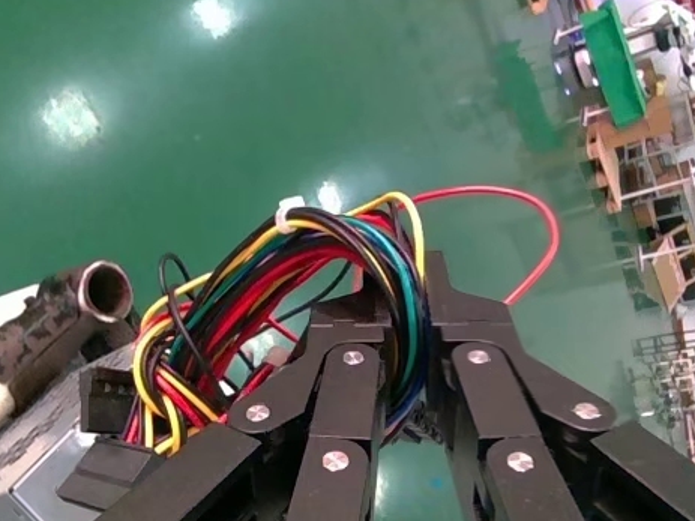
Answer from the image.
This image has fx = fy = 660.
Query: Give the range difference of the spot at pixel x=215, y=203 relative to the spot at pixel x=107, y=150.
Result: Approx. 25cm.
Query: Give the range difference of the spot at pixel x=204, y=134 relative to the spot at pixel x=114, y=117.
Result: Approx. 24cm.
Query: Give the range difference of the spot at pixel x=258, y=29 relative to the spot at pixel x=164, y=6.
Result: Approx. 32cm.
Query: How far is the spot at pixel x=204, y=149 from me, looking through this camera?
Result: Approx. 171cm.
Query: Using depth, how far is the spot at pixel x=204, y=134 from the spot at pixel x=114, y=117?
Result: Approx. 28cm.
